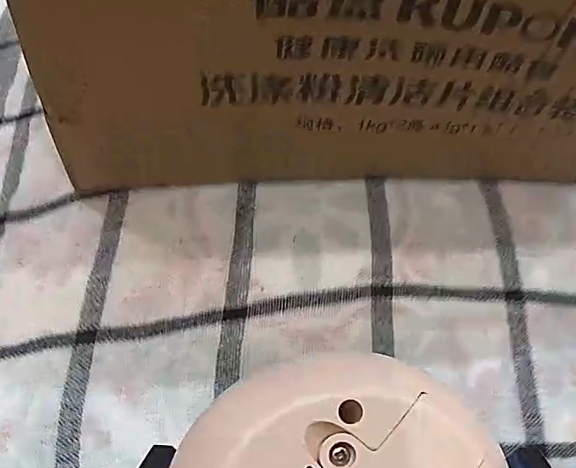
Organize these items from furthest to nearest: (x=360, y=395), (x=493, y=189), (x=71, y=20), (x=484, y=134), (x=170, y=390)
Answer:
(x=493, y=189), (x=484, y=134), (x=170, y=390), (x=71, y=20), (x=360, y=395)

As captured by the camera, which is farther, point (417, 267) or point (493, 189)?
point (493, 189)

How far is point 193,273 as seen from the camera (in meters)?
0.190

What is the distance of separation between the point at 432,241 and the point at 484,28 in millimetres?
87

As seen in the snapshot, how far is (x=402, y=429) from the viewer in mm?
88

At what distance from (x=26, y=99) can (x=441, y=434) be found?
0.758 feet

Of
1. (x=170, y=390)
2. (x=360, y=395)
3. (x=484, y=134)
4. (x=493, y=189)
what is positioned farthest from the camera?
(x=493, y=189)

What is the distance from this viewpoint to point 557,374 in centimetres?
17.8

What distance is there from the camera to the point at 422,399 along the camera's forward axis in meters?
0.091

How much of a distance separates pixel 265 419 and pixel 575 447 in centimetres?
13.8

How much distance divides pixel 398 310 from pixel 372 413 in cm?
10.1

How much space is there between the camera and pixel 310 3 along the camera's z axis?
136 millimetres

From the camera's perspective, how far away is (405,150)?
197 mm

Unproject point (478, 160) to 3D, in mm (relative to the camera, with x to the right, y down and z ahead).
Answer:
(74, -31, 205)

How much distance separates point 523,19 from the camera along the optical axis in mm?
140

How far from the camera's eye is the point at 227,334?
7.04 inches

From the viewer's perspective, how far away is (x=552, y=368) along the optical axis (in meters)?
0.179

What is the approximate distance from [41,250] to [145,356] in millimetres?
60

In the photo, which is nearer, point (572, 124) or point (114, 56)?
point (114, 56)

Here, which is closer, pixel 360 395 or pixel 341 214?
pixel 360 395

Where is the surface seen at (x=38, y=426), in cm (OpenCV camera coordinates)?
(-8.4, 6.0, 15.8)

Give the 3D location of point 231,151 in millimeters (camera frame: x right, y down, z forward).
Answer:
(-20, -29, 190)

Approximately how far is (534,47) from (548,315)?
0.102m
